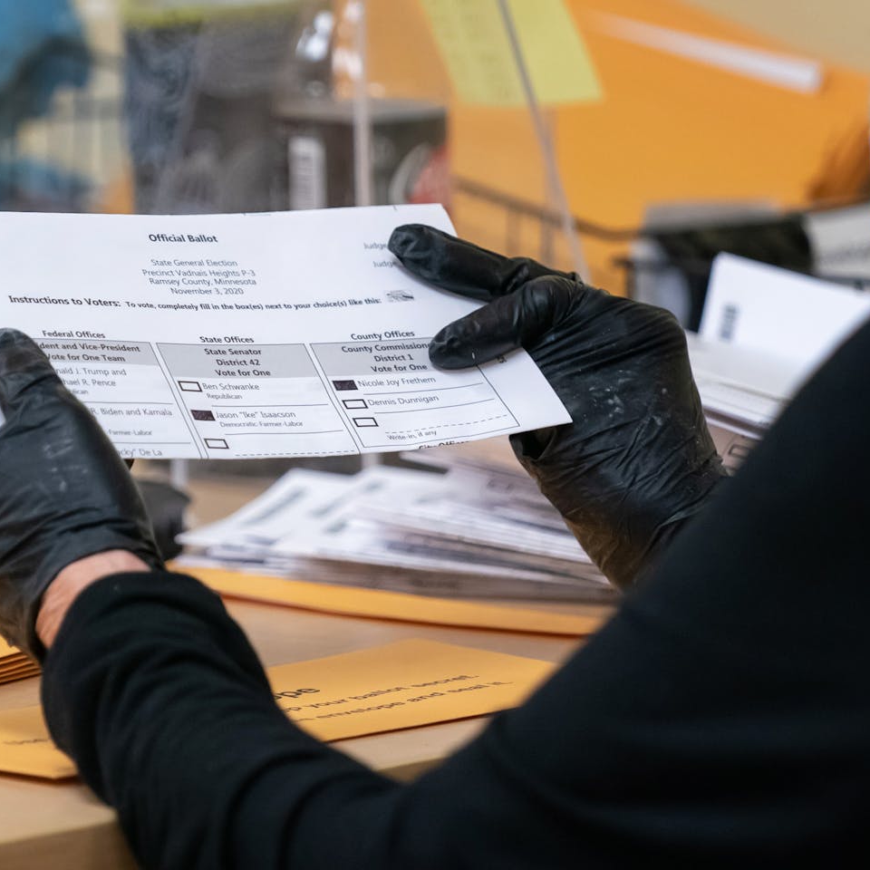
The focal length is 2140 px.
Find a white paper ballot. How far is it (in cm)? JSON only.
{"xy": [230, 326], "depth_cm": 74.1}
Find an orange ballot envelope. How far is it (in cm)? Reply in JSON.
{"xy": [298, 691], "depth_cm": 73.0}
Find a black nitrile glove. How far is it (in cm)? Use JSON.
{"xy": [597, 383], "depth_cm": 78.9}
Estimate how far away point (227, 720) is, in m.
0.62
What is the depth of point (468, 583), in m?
0.87
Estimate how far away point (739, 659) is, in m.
0.54
